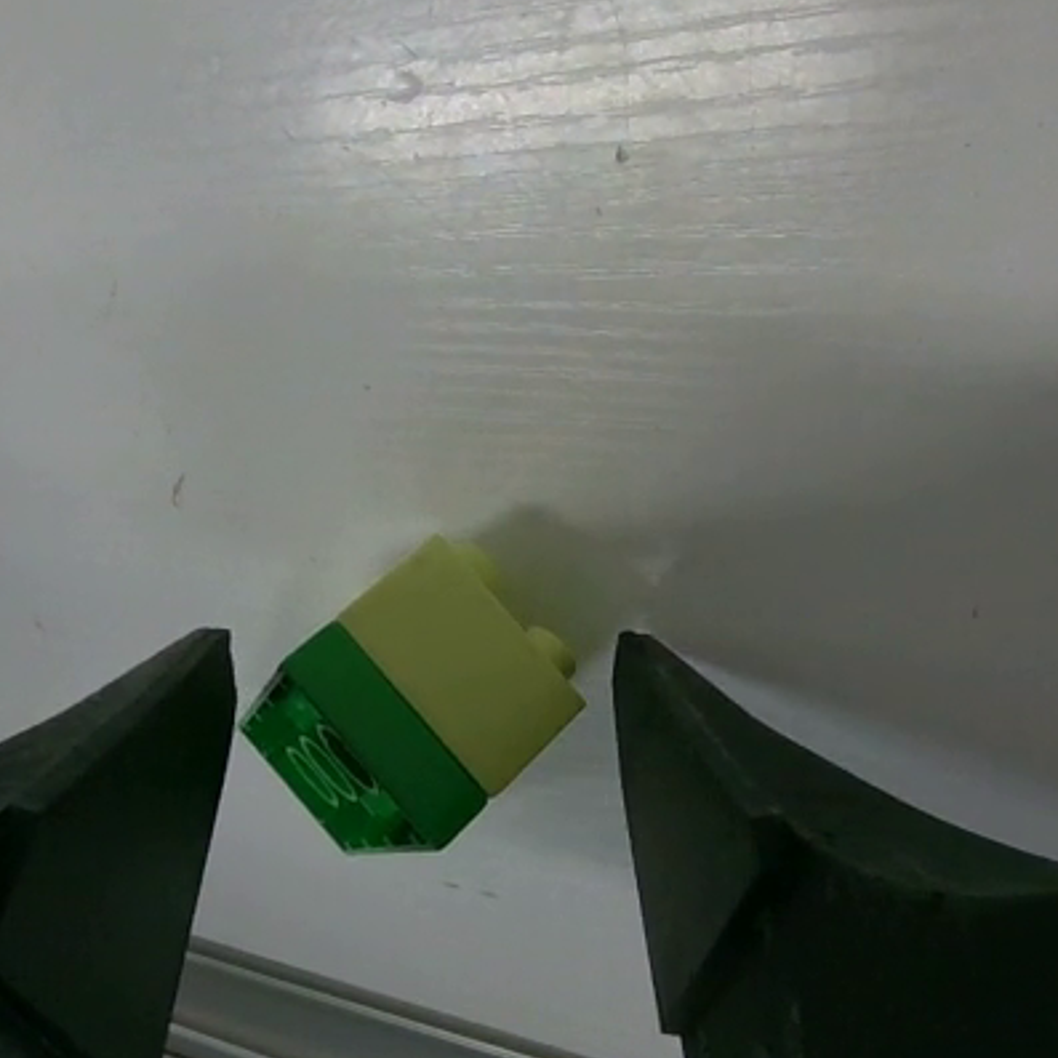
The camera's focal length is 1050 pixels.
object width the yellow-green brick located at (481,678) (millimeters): 18
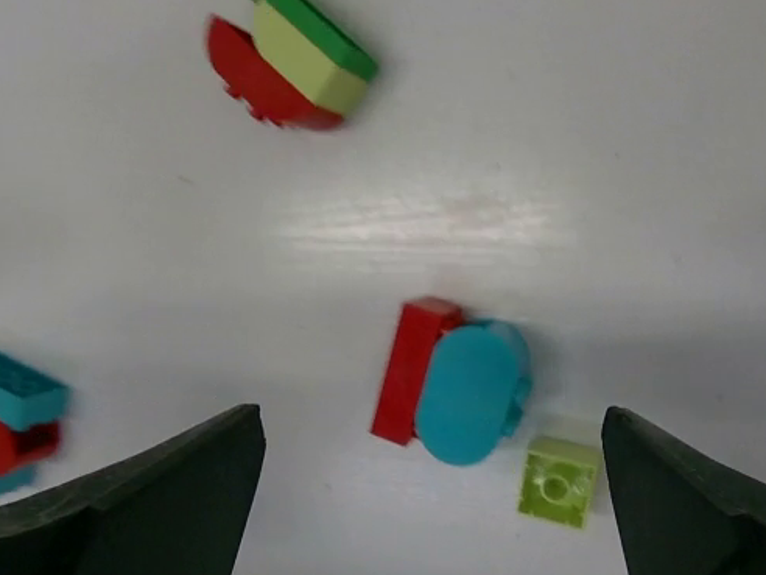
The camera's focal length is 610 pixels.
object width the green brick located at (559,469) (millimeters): 30
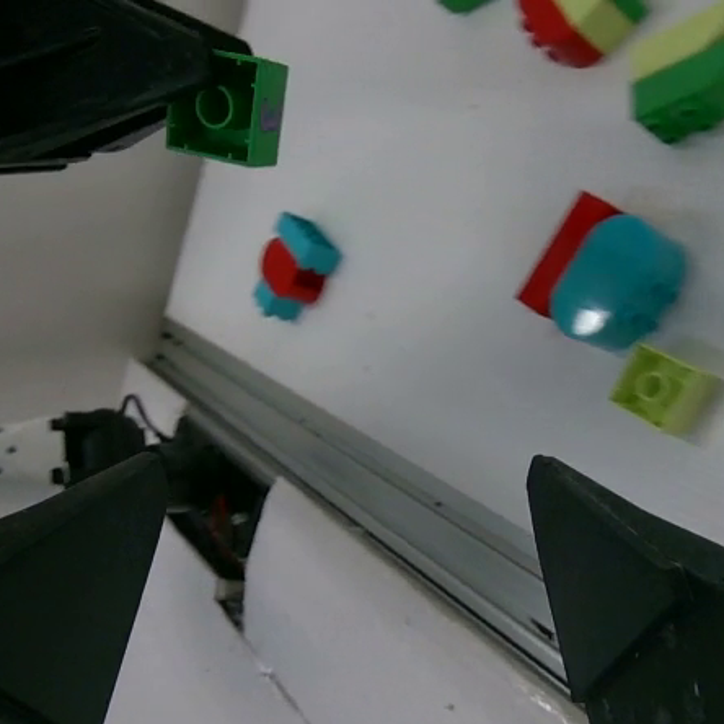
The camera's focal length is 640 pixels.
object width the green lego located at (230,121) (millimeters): 32
